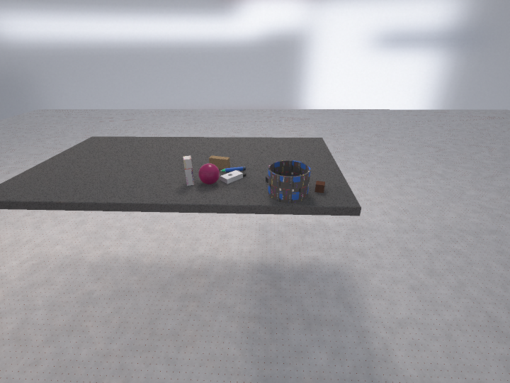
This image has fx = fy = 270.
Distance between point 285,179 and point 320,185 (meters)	0.137
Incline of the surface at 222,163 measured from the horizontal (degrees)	89
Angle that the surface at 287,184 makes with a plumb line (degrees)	1
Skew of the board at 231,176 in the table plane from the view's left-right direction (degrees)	44
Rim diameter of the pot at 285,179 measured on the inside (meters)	0.113
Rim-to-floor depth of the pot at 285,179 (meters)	0.074
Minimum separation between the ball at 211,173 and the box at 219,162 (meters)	0.079
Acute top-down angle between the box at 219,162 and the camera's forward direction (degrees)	73
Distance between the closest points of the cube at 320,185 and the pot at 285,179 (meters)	0.022
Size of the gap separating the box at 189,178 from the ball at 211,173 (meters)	0.017
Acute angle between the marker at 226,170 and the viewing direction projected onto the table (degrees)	77
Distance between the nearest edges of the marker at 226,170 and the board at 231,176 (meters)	0.022
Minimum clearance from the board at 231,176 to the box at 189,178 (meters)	0.086
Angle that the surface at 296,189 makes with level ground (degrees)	89
